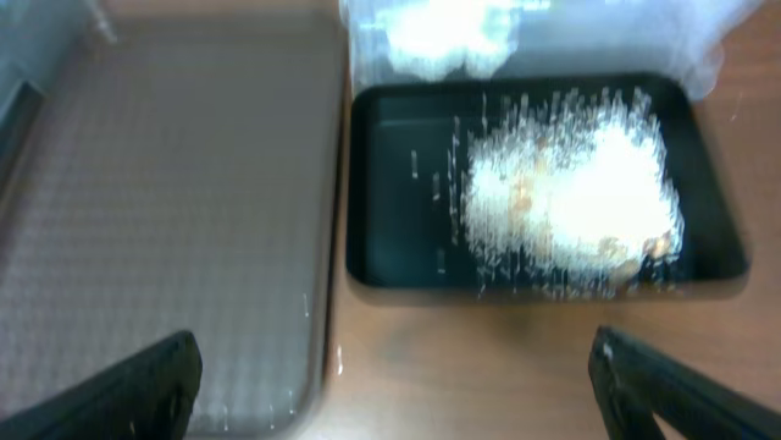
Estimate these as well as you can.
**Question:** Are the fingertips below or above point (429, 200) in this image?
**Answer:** below

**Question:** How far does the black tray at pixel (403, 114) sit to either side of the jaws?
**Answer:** right: 0.013 metres

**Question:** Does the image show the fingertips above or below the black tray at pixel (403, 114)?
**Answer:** below

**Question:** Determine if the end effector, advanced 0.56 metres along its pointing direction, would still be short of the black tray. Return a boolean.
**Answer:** false

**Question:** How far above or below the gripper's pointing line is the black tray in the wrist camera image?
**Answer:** up: 0.007 metres

